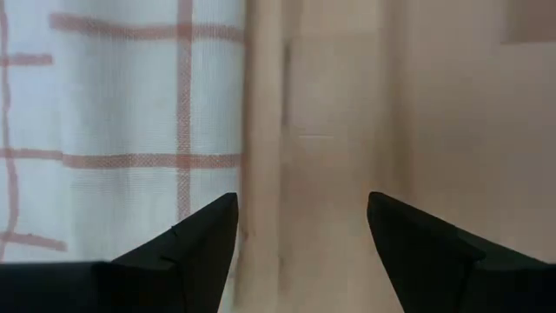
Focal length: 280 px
Find the distance between the towel at <122, 130> and the camera. Answer in mm. No need to be exact. Answer in JSON.
=> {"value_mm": 145}
Give me the depth of the point at <349, 256>. Answer in mm. No need to be exact. Answer in JSON.
=> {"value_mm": 136}
closest to cam between the point at <23, 189> and the point at <362, 129>? Answer in JSON.
=> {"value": "point at <362, 129>"}
distance from camera to the point at <162, 176>? Answer in mm. No need to be exact. Answer in JSON.
=> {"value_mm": 144}
Give the depth of the point at <457, 99> relative to the camera. Answer in mm. No need to be exact. Answer in JSON.
=> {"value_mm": 118}
The towel at <122, 130> to the point at <362, 129>, how far? Answer in mm. No need to be exact. Answer in JSON.
=> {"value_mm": 121}
Give the depth of the point at <195, 52> relative to the camera. Answer in mm. No need to be exact. Answer in JSON.
=> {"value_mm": 134}
How much distance separates the camera from the point at <314, 30>? Answer in mm. No need to be exact. Answer in JSON.
=> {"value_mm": 133}
